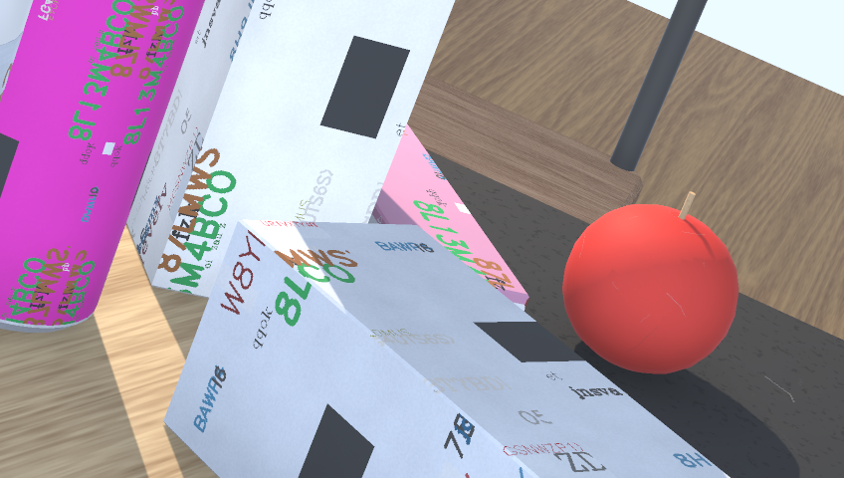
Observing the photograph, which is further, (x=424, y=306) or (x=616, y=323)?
(x=616, y=323)

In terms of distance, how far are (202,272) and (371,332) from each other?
16.5 centimetres

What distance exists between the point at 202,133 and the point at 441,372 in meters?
0.176

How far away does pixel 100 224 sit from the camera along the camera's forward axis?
0.761 meters

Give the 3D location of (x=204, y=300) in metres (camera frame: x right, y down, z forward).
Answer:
(-0.072, 0.020, 0.840)

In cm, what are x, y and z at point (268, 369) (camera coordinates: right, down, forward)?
(-4.3, 3.7, 71.3)

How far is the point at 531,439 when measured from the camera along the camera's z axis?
2.158ft

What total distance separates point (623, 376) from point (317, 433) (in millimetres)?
240

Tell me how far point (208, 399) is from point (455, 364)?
0.087 m

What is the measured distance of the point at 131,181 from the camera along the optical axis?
0.764m

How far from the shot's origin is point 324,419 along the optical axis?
0.696m

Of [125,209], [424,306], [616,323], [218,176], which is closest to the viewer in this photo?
[424,306]

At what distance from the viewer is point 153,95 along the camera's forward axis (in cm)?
74.9

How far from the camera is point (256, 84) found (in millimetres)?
812

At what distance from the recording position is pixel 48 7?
0.725 meters

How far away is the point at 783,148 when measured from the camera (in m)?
4.715

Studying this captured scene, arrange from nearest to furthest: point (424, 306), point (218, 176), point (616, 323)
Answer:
1. point (424, 306)
2. point (218, 176)
3. point (616, 323)

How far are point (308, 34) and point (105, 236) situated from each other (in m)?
0.098

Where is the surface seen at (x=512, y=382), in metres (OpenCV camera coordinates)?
(0.025, 0.039, 0.687)

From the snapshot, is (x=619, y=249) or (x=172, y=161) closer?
(x=172, y=161)

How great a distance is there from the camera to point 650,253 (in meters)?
0.891

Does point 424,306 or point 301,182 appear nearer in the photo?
point 424,306

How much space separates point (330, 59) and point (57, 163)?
0.370 feet
